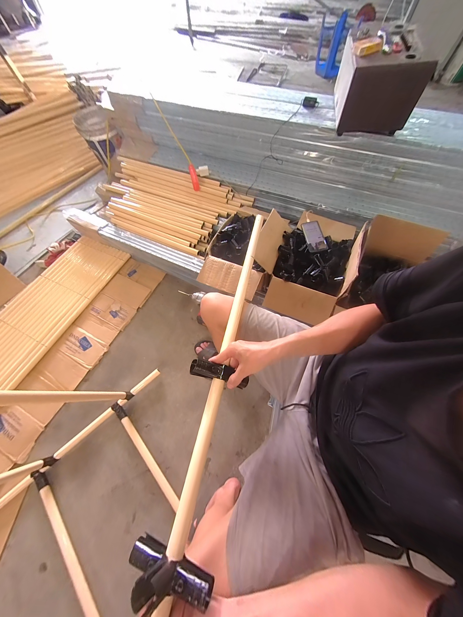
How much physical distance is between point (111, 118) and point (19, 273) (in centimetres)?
110.6

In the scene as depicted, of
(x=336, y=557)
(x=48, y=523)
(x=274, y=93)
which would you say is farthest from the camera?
(x=274, y=93)

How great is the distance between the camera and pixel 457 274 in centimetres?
23.2

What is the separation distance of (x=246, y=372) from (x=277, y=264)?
60.4cm

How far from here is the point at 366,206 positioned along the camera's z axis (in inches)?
41.89

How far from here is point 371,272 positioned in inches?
33.74

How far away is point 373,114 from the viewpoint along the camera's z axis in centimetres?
85.2

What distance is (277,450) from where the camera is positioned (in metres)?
0.436

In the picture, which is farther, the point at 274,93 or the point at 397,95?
the point at 274,93

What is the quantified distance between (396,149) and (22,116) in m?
2.757

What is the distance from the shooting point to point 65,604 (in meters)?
0.640

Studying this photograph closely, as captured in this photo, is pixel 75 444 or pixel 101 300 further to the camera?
pixel 101 300

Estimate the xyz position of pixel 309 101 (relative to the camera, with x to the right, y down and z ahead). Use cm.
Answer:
(39.2, -104.7, 101.7)

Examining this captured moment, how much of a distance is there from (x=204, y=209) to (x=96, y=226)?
628 mm

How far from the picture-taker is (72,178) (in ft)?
5.415

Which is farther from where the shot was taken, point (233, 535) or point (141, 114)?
point (141, 114)

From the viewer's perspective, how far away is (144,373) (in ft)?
3.114

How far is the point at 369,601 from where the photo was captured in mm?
255

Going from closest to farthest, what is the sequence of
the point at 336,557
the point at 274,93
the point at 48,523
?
1. the point at 336,557
2. the point at 48,523
3. the point at 274,93

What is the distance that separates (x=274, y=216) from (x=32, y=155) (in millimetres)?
2083

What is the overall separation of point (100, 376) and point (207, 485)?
0.655 m

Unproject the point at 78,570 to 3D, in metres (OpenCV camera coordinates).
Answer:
(-0.495, 0.852, 0.652)

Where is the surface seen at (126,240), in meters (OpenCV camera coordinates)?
(-0.578, -0.372, 1.105)
